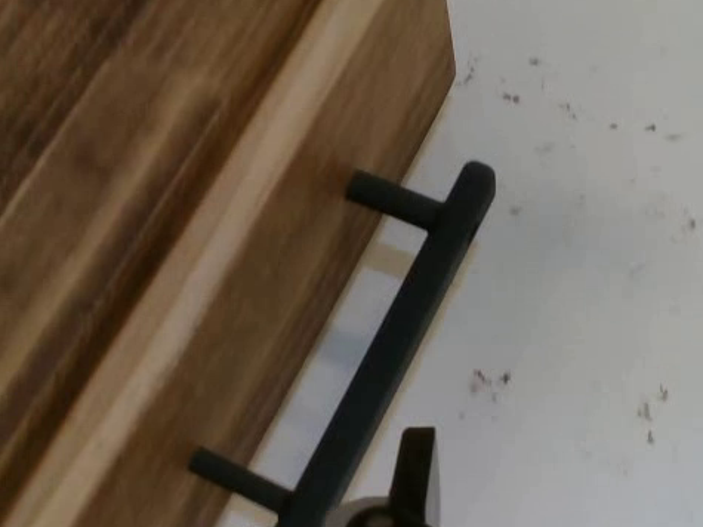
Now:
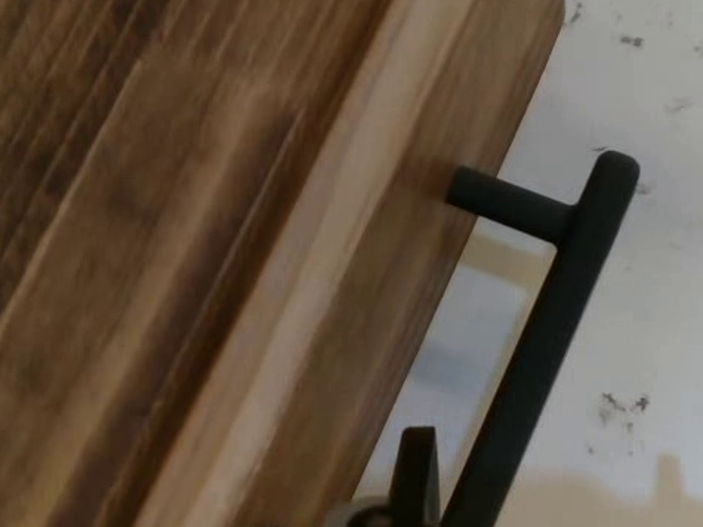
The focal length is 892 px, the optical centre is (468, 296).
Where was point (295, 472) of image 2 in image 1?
[206, 388]
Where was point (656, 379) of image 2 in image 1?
[518, 359]
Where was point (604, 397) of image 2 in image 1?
[475, 373]
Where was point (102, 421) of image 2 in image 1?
[56, 314]
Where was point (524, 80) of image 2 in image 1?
[418, 116]
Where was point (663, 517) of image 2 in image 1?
[517, 467]
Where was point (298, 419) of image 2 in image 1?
[210, 338]
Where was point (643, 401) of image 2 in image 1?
[505, 377]
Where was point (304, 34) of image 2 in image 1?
[233, 48]
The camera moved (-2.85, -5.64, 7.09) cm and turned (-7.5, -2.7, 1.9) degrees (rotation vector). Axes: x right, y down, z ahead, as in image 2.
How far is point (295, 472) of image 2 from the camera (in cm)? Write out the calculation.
In image 1: (206, 388)
Lens distortion: small
Without the rotation = (206, 388) rotated by (7.5, 2.7, -1.9) degrees = (254, 278)
Shift in y = 278 − 472 = -194 px
Pixels from centre = 278 − 296 = -18 px
Depth = (focal length × move down − pixels from centre × move ahead) / shift = (892 × (-5.64) − (-18) × 7.09) / (-194) = (-5030.88 − (-127.62)) / (-194) = -4903.26 / (-194) = 25.3 cm
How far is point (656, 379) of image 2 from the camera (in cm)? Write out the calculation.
In image 1: (518, 359)
Lens distortion: small
Without the rotation = (518, 359) rotated by (7.5, 2.7, -1.9) degrees = (560, 240)
Shift in y = 240 − 379 = -139 px
Pixels from centre = 240 − 296 = -56 px
Depth = (focal length × move down − pixels from centre × move ahead) / shift = (892 × (-5.64) − (-56) × 7.09) / (-139) = (-5030.88 − (-397.04)) / (-139) = -4633.84 / (-139) = 33.3 cm
